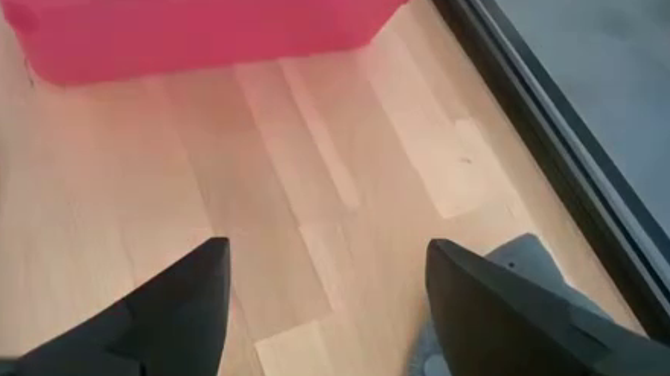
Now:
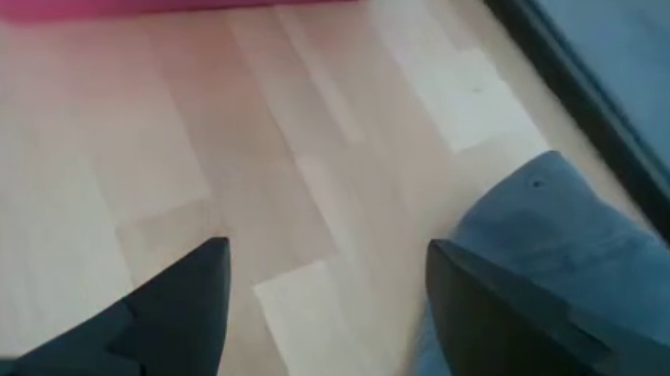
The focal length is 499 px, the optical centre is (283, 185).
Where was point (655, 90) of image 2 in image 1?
[658, 131]
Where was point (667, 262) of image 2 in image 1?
hidden
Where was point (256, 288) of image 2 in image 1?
[257, 345]
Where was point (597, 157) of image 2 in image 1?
[578, 229]
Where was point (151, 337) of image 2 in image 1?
on the gripper
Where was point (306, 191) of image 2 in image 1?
[307, 254]
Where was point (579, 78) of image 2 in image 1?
[564, 154]
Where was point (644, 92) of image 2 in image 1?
[647, 132]
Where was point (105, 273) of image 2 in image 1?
hidden
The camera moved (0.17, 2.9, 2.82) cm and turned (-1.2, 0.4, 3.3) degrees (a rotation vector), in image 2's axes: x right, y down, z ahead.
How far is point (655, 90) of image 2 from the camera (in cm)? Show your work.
Match in image 1: (658, 131)
Lens distortion: small
Without the rotation = (658, 131) rotated by (1.2, -0.4, -3.3) degrees = (650, 99)
Shift in y = 99 - 90 = 9 px, too small to triangulate
Estimated depth ≈ 171.3 cm
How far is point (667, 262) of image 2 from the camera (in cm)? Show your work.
Match in image 1: hidden, so can't triangulate
Estimated depth ≈ 21.0 cm
